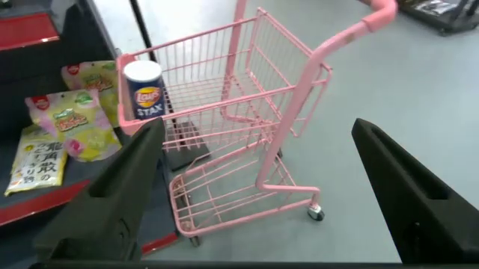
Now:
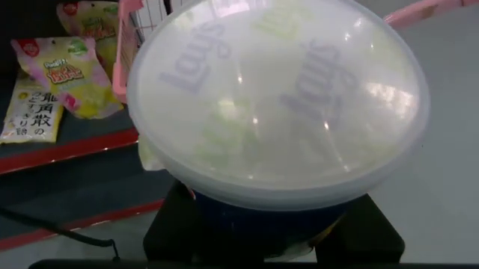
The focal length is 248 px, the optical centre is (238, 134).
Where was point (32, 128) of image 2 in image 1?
[39, 175]
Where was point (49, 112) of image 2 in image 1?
[54, 159]
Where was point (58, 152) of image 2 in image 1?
[63, 194]
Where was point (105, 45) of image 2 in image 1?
[104, 96]
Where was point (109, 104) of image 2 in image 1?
[109, 146]
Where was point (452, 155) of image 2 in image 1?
[422, 160]
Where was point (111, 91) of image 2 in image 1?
[112, 132]
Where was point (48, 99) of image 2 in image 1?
[52, 148]
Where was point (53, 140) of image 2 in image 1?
[59, 184]
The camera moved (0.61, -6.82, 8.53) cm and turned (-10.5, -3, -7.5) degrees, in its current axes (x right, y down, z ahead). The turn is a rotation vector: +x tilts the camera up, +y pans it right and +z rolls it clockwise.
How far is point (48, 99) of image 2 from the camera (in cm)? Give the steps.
Same point in image 1: (52, 148)
Lens distortion: small
Without the rotation = (52, 148) rotated by (10.5, 3, 7.5) degrees = (72, 80)
Parallax in x = 72 − 48 = 24 px
Pixels from centre = 72 − 238 = -166 px
Depth = (focal length × move right − pixels from centre × move ahead) ÷ parallax = (248 × 0.61 − (-166) × 8.53) ÷ 24 = (151.28 − (-1415.98)) ÷ 24 = 1567.26 ÷ 24 = 65.3 cm
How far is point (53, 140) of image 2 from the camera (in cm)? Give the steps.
Same point in image 1: (59, 184)
Lens distortion: small
Without the rotation = (59, 184) rotated by (10.5, 3, 7.5) degrees = (78, 115)
Parallax in x = 78 − 53 = 25 px
Pixels from centre = 78 − 238 = -160 px
Depth = (focal length × move right − pixels from centre × move ahead) ÷ parallax = (248 × 0.61 − (-160) × 8.53) ÷ 25 = (151.28 − (-1364.8)) ÷ 25 = 1516.08 ÷ 25 = 60.6 cm
